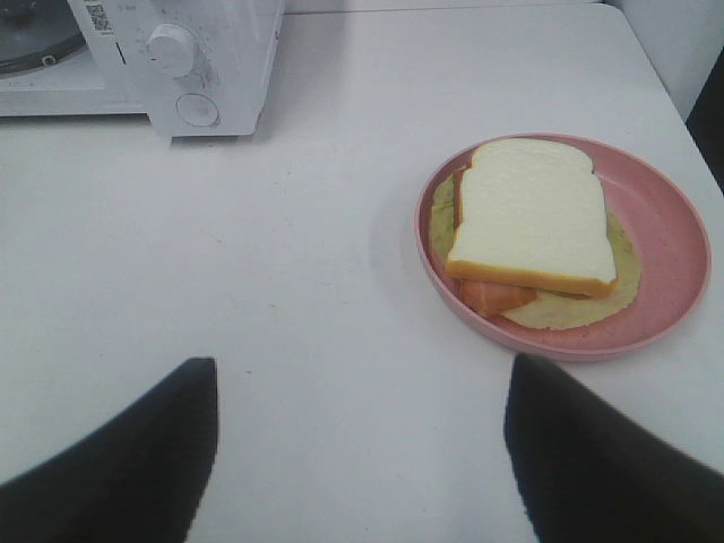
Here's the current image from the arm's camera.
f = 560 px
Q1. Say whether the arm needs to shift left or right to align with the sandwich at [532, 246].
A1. right

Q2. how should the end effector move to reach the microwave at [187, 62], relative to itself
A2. 12.9 cm left / 5.1 cm up / 37.1 cm forward

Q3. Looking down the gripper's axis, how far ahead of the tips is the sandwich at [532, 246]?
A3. approx. 25.3 cm

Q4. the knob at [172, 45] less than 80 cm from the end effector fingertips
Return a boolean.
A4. true

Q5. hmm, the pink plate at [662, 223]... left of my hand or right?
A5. right

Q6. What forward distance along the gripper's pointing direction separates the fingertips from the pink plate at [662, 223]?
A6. approx. 31.2 cm

